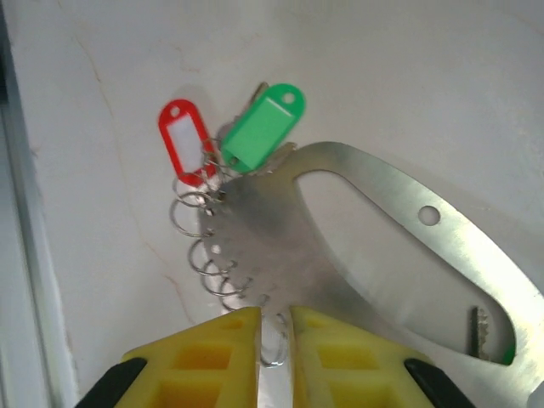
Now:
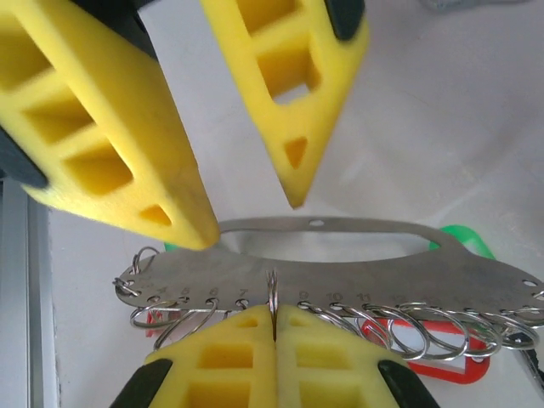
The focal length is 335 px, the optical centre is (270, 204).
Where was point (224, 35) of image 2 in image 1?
moved
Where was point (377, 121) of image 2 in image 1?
[468, 58]
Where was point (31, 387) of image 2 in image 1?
[43, 358]
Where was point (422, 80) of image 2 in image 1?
out of view
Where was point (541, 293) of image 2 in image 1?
out of view
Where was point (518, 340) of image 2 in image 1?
out of view
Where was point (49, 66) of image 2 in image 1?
out of view
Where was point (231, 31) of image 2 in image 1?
moved
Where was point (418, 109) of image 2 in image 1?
[532, 42]
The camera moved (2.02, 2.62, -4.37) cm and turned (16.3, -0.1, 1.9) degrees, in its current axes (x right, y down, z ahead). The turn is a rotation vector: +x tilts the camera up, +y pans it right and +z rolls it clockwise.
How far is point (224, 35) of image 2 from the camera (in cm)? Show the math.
Match in image 1: it moved, so can't triangulate
Estimated depth ≈ 5.6 cm
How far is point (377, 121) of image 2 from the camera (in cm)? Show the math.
Match in image 1: (468, 58)
Lens distortion: small
Corrected for the turn = (468, 58) rotated by (-16.3, 0.1, -1.9) degrees = (450, 155)
Shift in x = 450 - 377 = 73 px
Pixels from centre = 450 - 270 = 180 px
Depth = (focal length * move right - pixels from centre * move ahead) / shift = (335 * 2.02 - 180 * (-4.37)) / 73 = (676.7 - (-786.6)) / 73 = 1463.3 / 73 = 20.0 cm
